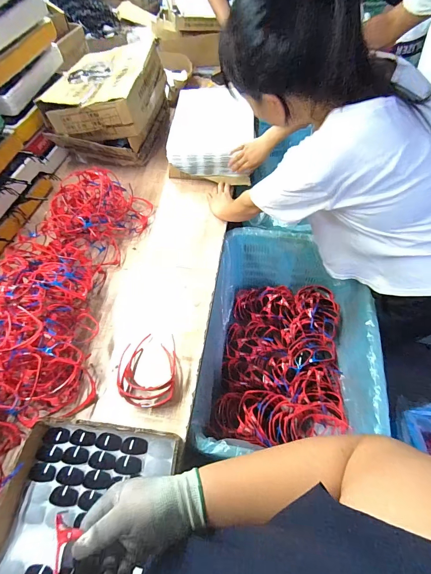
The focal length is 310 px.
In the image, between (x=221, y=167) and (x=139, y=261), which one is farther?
(x=221, y=167)

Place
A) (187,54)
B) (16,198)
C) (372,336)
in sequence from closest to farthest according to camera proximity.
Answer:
(372,336) → (16,198) → (187,54)

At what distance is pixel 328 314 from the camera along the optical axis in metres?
1.055

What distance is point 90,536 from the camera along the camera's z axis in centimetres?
31.8

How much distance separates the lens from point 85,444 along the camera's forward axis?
2.196 ft

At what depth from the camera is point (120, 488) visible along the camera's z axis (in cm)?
35.9

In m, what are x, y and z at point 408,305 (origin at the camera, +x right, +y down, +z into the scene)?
(0.617, 0.060, 0.983)

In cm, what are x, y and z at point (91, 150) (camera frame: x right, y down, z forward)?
(-45.9, -50.5, 113.4)

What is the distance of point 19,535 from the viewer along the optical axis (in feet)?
1.903

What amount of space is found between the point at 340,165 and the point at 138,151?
833mm

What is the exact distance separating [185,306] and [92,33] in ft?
5.714

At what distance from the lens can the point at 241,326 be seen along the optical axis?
1115mm

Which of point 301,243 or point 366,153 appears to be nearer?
point 366,153

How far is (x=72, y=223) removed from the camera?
0.895 m

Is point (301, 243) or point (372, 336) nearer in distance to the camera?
point (372, 336)

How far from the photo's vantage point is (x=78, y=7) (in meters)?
1.721

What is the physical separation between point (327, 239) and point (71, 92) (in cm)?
97.3

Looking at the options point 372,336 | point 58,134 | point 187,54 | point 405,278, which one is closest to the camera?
point 405,278

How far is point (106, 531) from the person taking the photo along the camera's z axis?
31.7cm

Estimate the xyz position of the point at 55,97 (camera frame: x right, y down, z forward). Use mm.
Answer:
(-528, -626, 1014)

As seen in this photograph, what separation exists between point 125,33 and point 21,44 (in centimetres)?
99.2

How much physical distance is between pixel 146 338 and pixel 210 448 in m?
0.303

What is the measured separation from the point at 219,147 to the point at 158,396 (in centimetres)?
80.9
